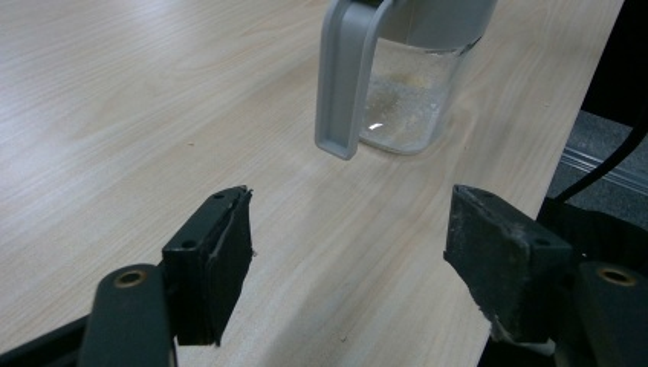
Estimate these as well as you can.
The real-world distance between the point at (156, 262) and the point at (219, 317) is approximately 94 millimetres.
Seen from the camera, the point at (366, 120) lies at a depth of 187 millimetres.
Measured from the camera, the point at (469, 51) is 160 millimetres away.
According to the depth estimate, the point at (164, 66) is 255 millimetres from the camera.
